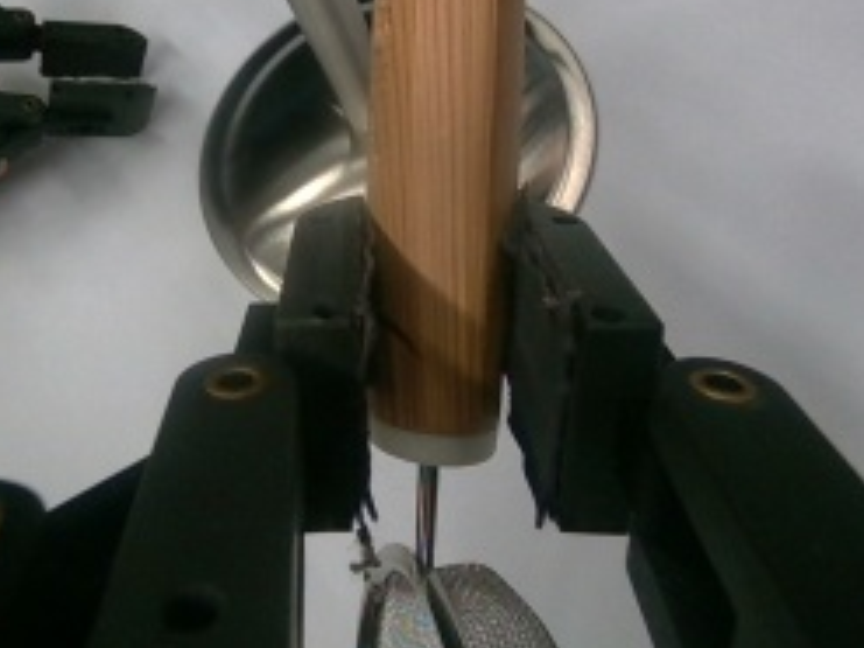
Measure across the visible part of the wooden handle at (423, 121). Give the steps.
Actual size: about 1.9 cm
Opposite edges: (372, 120), (515, 125)
Size in the image = sqrt((515 - 372)^2 + (125 - 120)^2) = 143 px
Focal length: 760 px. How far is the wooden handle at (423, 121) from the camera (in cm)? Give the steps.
Depth = focal length * actual size / size in the image = 760 * 1.9 / 143 = 10.1 cm
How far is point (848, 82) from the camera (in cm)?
24.5
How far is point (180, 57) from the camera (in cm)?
33.1
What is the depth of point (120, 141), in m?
0.320
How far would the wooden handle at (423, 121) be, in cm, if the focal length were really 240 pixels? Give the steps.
Depth = focal length * actual size / size in the image = 240 * 1.9 / 143 = 3.2 cm
